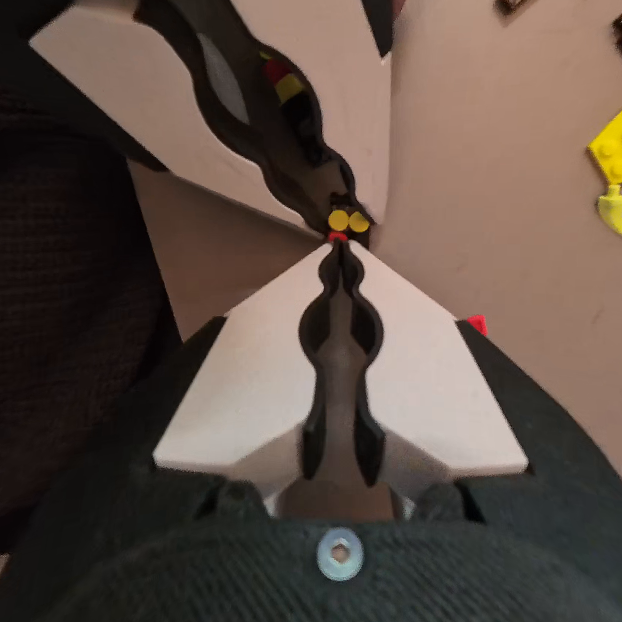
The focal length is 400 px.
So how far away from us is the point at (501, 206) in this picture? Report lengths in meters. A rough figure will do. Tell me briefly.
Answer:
Looking through the camera, the point at (501, 206) is about 0.14 m away.
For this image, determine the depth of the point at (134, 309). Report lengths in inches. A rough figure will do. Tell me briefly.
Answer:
In camera coordinates, the point at (134, 309) has a depth of 7 in.
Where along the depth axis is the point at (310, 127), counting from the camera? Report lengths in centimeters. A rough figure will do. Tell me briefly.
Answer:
From the lens, the point at (310, 127) is about 14 cm away.
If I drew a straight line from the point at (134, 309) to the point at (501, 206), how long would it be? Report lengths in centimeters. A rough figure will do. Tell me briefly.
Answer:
As the crow flies, the point at (134, 309) to the point at (501, 206) is 16 cm.
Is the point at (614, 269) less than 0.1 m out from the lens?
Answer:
No.
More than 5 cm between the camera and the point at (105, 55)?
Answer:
Yes.
